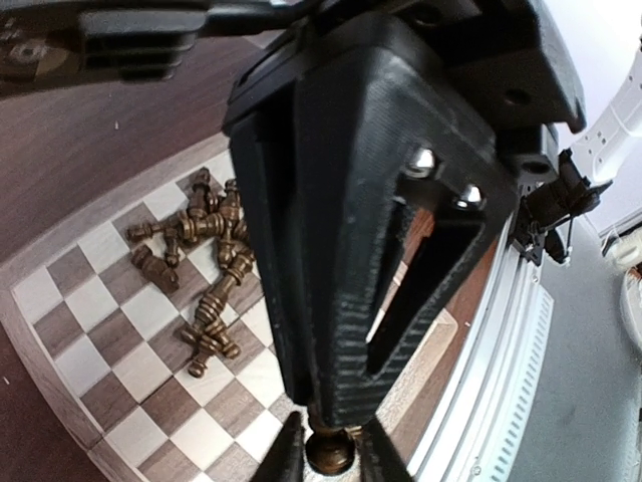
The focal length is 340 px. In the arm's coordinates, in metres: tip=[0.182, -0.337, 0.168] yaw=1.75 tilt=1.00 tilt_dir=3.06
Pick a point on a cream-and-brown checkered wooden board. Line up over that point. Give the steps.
Cream-and-brown checkered wooden board: at (150, 372)
Spot straight below the gripper: (333, 426)
Error right in the image ≈ -0.073 m
Error up in the image ≈ 0.024 m
Image right, in the arm's axes = (cos(yaw), sin(yaw)) = (cos(1.75), sin(1.75)) = (-0.178, 0.984)
Image up, in the arm's axes = (-sin(yaw), cos(yaw)) = (-0.984, -0.178)
Move = error right × image right + error up × image up = -0.073 × (-0.178, 0.984) + 0.024 × (-0.984, -0.178) = (-0.011, -0.076) m
New position = tip + move = (0.182, -0.337) + (-0.011, -0.076) = (0.171, -0.413) m
Distance to move = √((-0.011)² + (-0.076)²) = 0.077 m
Lined up to begin with (within 0.02 m)? 0.077 ≥ 0.02, so no
